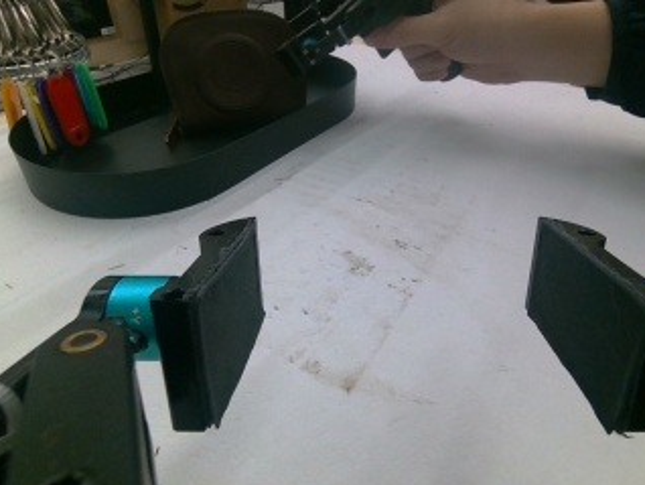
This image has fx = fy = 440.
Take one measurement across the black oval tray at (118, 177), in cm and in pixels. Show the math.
True size ≈ 24.6 cm
Edges: (27, 179), (349, 114)
Size in the image = √((349 - 27)² + (179 - 114)²) = 328 px
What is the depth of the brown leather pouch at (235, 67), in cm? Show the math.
True size ≈ 8.5 cm
Edges: (165, 78), (279, 61)
Size in the image = √((279 - 165)² + (78 - 61)²) = 115 px
Distance = focal length × true size / size in the image = 440 × 8.5 / 115 = 32.5 cm
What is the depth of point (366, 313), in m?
0.207
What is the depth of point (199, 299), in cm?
7.5
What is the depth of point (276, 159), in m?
0.326
